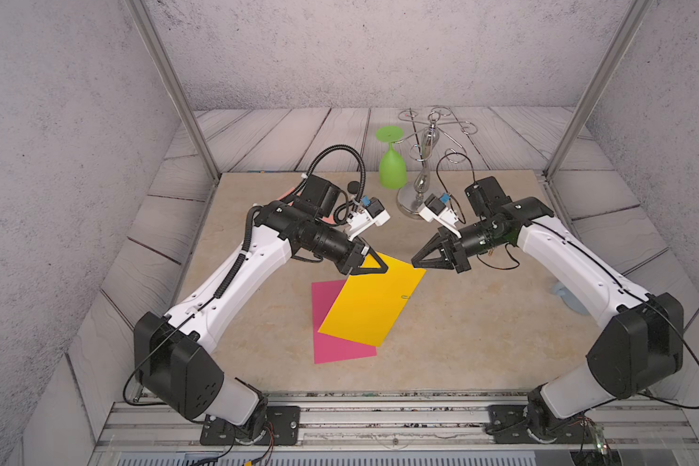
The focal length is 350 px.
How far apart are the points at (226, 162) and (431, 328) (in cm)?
86.7
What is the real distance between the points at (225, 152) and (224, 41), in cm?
39.5
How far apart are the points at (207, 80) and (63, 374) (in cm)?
75.9
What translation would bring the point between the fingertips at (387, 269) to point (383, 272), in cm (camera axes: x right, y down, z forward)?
-0.7, 0.3, -0.6
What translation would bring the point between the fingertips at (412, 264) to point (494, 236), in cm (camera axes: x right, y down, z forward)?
13.3, -6.5, -8.7
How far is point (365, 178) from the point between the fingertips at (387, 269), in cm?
18.8
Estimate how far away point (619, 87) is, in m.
0.943
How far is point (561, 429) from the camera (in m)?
0.682
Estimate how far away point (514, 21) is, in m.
0.891
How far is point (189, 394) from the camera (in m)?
0.415
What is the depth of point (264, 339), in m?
0.875
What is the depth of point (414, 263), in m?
0.701
